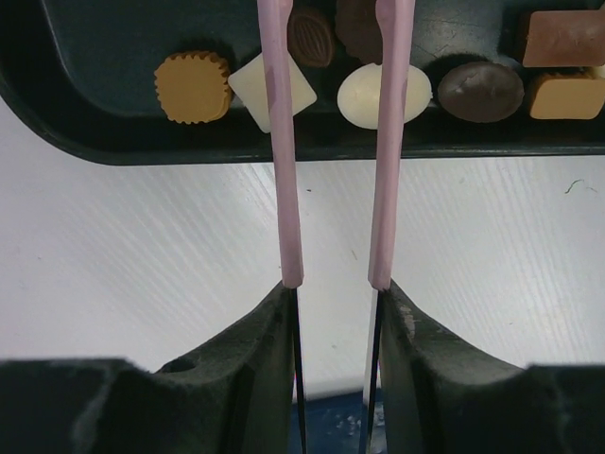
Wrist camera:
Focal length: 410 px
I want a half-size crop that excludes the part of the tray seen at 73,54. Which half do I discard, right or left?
left
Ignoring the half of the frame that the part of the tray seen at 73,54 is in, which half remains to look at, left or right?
right
